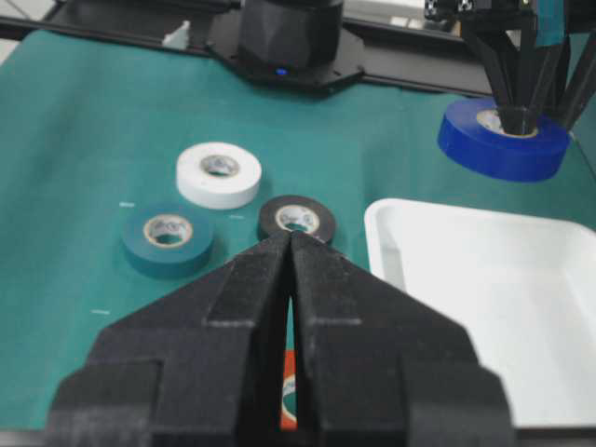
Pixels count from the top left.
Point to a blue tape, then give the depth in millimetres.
(503,140), 346 millimeters
